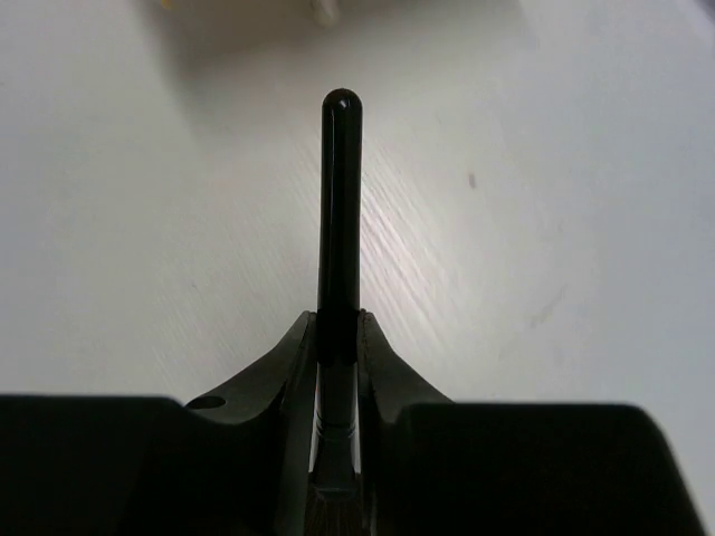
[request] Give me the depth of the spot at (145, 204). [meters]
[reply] 0.334m
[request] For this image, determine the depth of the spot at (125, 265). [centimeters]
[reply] 32.9cm
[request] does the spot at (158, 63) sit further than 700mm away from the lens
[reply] no
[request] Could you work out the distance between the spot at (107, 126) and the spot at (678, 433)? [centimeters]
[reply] 49.0cm
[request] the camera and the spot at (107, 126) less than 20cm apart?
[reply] no
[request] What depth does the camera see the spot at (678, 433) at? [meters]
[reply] 0.315m
